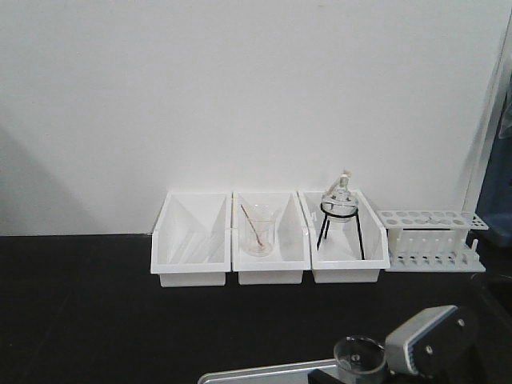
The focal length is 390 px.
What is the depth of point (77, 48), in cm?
81.3
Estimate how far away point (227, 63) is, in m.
0.834
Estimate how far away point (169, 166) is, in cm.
92.1
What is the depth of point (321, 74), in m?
0.851
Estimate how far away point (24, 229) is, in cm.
97.2
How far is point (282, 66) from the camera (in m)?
0.841
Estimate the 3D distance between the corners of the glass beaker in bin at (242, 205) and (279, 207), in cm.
9.1
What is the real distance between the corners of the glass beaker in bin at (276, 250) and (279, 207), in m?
0.105
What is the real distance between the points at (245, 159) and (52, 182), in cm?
46.1
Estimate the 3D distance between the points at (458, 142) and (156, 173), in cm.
71.4
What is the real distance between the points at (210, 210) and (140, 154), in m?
0.212
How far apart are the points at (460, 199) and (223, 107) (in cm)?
63.0
